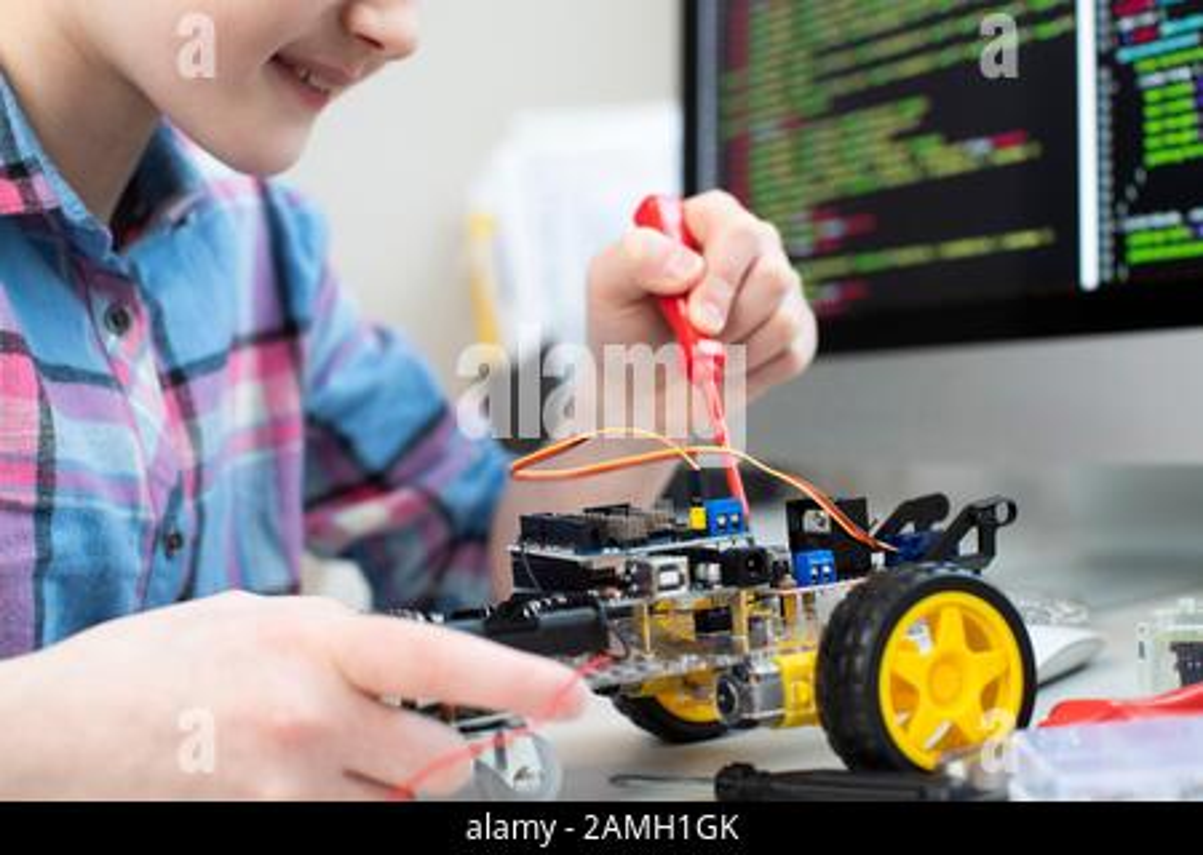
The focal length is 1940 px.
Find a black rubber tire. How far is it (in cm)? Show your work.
Pixel: (867, 650)
Opposite edges: (824, 730), (974, 575)
Apparent span = √((974 − 824)² + (730 − 575)²) = 216 px
Physical span ≈ 6.4 cm
Depth = focal length × physical span / apparent span = 1940 × 6.4 / 216 = 57.5 cm
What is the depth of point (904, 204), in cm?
97.7
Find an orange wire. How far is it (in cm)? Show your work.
Pixel: (677, 455)
Opposite edges: (517, 460), (891, 546)
Apparent span = √((891 − 517)² + (546 − 460)²) = 384 px
Physical span ≈ 14.6 cm
Depth = focal length × physical span / apparent span = 1940 × 14.6 / 384 = 73.8 cm
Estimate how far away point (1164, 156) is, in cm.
83.7
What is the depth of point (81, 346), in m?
0.804
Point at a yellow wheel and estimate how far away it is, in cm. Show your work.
Pixel: (923, 669)
Opposite edges: (819, 709), (1022, 629)
Apparent span = √((1022 − 819)² + (709 − 629)²) = 218 px
Physical span ≈ 6.6 cm
Depth = focal length × physical span / apparent span = 1940 × 6.6 / 218 = 58.7 cm
